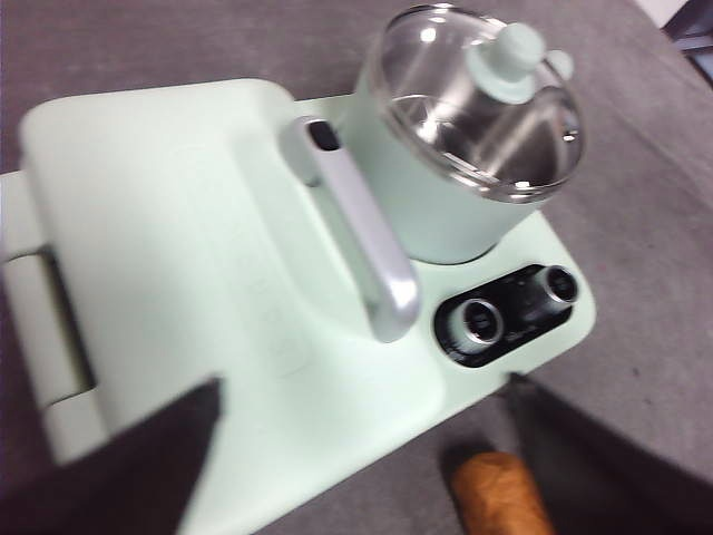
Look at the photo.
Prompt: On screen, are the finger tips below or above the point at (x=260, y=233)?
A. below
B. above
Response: A

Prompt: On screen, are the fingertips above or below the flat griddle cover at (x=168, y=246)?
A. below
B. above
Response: A

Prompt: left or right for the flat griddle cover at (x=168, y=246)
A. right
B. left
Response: B

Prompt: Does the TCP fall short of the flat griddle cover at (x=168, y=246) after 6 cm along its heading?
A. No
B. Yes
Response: B

